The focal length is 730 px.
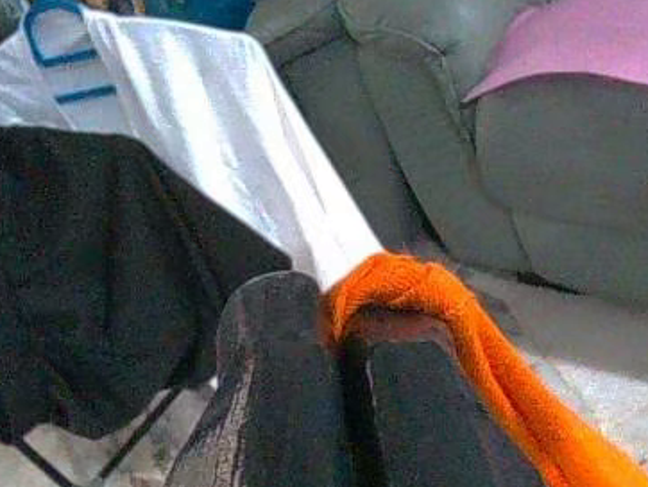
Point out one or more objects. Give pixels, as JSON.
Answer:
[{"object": "orange cloth", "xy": [543, 452]}]

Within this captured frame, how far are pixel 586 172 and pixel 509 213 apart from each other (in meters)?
0.171

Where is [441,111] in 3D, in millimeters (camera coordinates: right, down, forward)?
(158, -179, 1009)

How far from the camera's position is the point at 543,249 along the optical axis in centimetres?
107.8

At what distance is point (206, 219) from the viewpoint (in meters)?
0.704

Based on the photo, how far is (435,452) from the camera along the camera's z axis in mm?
63

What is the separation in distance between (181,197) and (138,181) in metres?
0.044

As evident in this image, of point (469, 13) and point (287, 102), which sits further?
point (469, 13)

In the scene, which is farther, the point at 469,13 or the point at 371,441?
the point at 469,13

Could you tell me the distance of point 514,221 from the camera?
1.064 m

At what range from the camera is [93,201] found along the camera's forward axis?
658 mm

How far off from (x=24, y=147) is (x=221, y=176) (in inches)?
8.21

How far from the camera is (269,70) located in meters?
0.744

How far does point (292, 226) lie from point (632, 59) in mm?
425

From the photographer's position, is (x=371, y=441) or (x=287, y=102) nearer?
(x=371, y=441)

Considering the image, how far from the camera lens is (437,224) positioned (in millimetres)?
1214

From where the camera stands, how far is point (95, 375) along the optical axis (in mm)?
717

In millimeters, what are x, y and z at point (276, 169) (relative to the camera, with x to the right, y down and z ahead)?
(-51, -78, 771)
